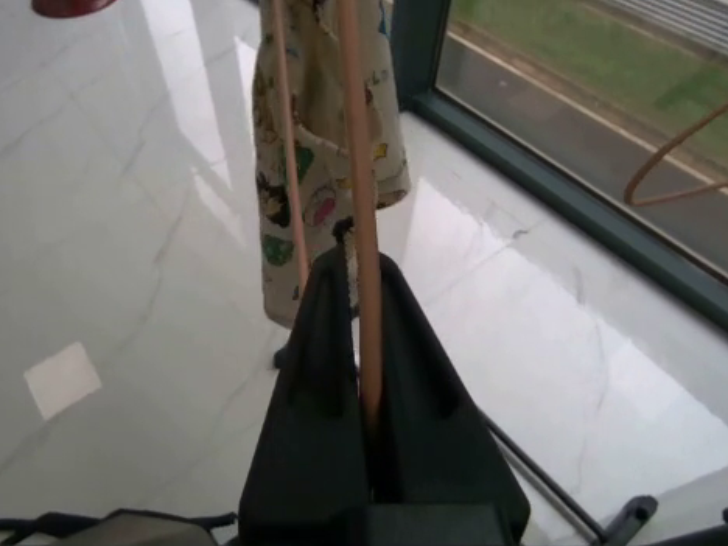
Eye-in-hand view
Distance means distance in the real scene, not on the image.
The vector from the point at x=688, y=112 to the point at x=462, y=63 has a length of 0.66m.
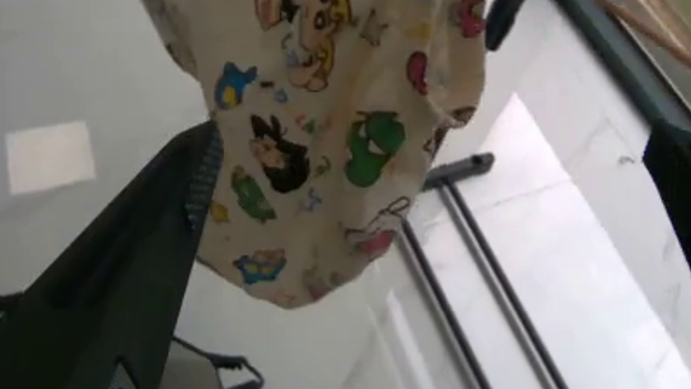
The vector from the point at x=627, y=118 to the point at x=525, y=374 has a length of 0.77m.
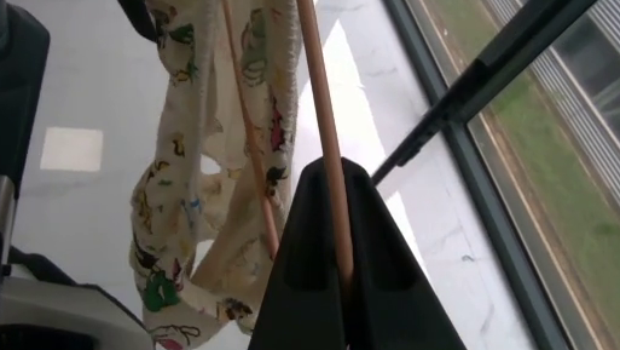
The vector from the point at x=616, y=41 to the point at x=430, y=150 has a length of 0.70m.
